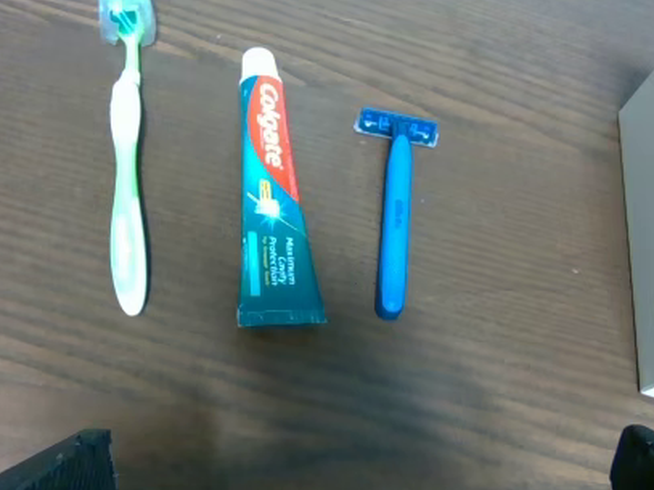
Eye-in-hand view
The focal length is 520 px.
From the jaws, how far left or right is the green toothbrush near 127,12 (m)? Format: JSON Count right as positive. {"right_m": -0.112}
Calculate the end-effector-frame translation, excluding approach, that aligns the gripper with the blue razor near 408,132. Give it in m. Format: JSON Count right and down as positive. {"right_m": 0.028, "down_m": -0.019}
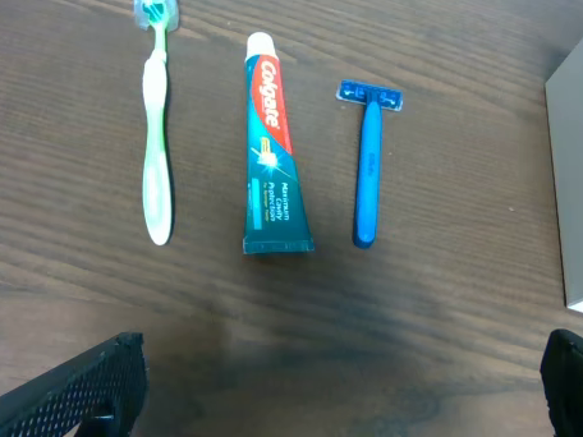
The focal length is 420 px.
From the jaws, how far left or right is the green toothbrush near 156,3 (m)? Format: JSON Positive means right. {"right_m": -0.112}
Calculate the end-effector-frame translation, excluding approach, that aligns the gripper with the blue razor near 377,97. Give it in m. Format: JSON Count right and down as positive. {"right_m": 0.027, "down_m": -0.018}
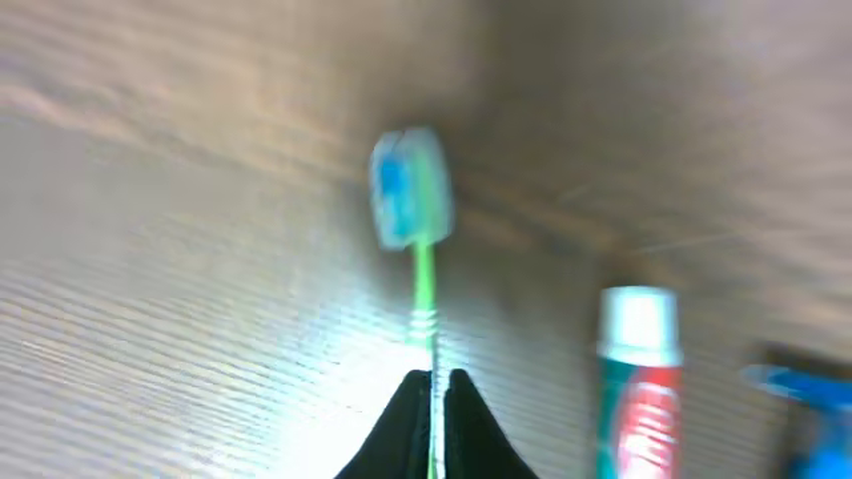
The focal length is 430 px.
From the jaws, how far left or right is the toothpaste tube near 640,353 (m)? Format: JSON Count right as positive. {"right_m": 0.071}
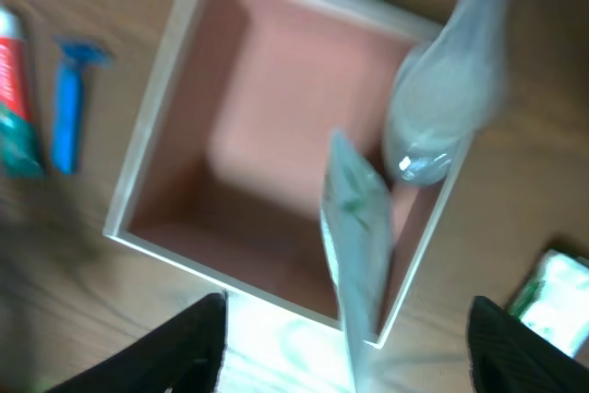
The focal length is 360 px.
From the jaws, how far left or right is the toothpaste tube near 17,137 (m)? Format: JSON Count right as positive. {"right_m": -0.293}
